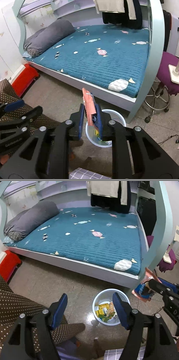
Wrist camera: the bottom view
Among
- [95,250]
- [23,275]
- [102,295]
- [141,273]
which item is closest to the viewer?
[141,273]

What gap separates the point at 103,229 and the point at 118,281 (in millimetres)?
444

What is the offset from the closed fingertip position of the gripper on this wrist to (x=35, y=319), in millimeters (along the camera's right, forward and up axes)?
(-55, -68, -10)

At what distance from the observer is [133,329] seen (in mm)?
49

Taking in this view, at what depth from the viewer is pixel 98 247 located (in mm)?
525

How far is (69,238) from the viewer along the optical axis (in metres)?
0.62

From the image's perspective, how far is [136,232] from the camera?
622 millimetres

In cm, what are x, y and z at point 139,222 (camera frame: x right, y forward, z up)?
(49.8, 64.3, 49.0)

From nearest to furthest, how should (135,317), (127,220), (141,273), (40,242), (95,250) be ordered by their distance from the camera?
1. (135,317)
2. (141,273)
3. (95,250)
4. (40,242)
5. (127,220)

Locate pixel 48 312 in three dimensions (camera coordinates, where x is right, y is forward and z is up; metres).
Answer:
(-0.041, 0.069, -0.041)

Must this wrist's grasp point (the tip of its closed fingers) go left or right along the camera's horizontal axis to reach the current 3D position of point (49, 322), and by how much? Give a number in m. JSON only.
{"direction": "left", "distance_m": 0.037}

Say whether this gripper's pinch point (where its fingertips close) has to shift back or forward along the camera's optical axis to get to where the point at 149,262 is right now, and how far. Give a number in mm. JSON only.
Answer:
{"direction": "forward", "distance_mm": 170}

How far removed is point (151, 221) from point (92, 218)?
2.331ft

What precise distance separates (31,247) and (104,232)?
668 millimetres

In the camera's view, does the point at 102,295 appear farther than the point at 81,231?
No

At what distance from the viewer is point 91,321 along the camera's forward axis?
651 mm

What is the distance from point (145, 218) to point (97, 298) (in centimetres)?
100.3

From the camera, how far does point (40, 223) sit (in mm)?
916

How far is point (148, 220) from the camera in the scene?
26.54 inches

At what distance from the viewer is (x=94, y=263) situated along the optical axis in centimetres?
48.0

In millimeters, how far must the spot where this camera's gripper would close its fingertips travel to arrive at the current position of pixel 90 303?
675

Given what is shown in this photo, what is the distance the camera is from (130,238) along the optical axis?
56.7 centimetres

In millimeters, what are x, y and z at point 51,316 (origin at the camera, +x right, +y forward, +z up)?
(-37, 68, -44)

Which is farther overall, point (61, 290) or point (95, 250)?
point (61, 290)

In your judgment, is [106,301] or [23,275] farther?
[23,275]

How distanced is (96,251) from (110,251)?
0.274 feet

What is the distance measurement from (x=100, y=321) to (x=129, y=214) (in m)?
1.30
